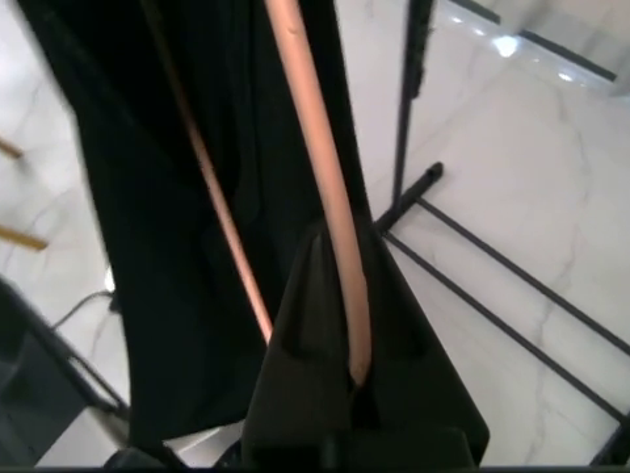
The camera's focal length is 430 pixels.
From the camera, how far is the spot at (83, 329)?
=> About 1154 mm.
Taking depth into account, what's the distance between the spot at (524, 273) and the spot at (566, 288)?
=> About 102 mm.
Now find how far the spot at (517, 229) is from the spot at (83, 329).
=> About 1215 mm.
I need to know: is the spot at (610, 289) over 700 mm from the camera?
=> Yes.
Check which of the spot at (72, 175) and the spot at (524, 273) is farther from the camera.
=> The spot at (72, 175).
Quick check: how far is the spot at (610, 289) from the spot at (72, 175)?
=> About 1592 mm.
